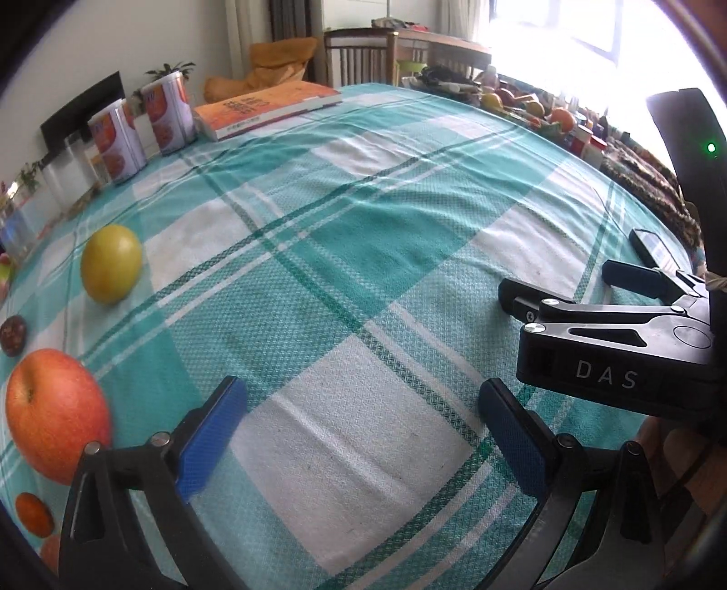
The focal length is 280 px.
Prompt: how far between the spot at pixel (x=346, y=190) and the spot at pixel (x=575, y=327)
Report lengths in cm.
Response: 17.4

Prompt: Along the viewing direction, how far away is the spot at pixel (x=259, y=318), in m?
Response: 0.133

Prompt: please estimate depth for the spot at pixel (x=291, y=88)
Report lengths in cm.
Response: 36.1

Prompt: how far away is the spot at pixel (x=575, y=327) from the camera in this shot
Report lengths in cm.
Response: 7.7

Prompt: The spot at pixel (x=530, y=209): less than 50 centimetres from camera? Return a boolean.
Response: true

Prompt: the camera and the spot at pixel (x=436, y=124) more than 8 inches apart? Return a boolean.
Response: true

